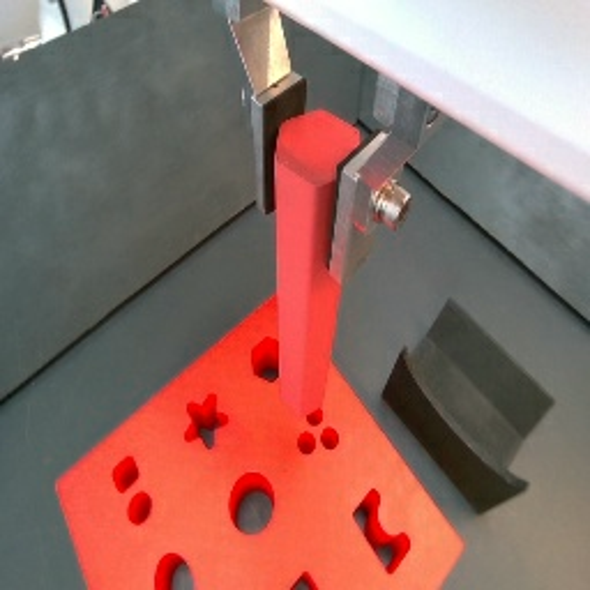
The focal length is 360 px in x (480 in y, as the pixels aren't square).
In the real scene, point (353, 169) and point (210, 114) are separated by 37.3 centimeters, point to point.
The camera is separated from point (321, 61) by 51.4 centimeters.
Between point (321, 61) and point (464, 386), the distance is 37.7 centimeters.
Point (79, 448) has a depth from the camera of 34.5 centimeters.
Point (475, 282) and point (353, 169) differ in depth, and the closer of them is point (353, 169).
